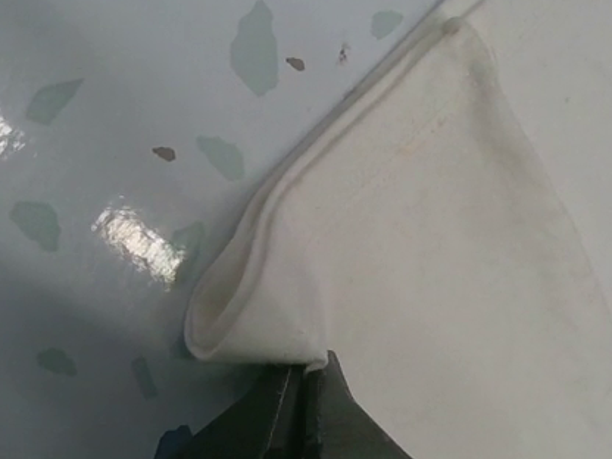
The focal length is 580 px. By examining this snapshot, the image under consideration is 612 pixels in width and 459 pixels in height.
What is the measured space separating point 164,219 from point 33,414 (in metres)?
0.050

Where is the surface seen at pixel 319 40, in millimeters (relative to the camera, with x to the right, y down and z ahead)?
(4, -50, 154)

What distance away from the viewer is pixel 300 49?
0.498 ft

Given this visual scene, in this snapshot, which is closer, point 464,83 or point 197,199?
point 197,199

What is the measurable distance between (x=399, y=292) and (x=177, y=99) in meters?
0.080

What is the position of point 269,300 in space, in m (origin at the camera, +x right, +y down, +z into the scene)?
(-0.009, 0.018, 0.141)

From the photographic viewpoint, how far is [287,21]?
15.0 cm

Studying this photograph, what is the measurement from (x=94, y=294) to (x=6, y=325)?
0.060 ft

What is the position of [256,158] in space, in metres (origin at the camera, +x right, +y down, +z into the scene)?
(-0.012, -0.018, 0.146)

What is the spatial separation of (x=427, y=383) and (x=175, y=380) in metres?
0.077

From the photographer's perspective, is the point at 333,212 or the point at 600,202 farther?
the point at 600,202

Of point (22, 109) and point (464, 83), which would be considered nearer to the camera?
point (22, 109)

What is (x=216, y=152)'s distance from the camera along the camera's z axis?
0.142m

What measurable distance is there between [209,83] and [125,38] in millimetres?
20

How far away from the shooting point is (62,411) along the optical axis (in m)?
0.126

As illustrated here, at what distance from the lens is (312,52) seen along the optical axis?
15.3 cm

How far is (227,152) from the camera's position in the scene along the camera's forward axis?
0.468 feet

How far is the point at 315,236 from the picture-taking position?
0.153 metres

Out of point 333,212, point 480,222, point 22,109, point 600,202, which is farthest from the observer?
point 600,202

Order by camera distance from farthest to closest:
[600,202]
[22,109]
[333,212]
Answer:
[600,202] > [333,212] > [22,109]

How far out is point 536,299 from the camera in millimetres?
192

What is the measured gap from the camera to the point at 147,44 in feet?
0.440

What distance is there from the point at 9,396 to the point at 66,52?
7.4 cm
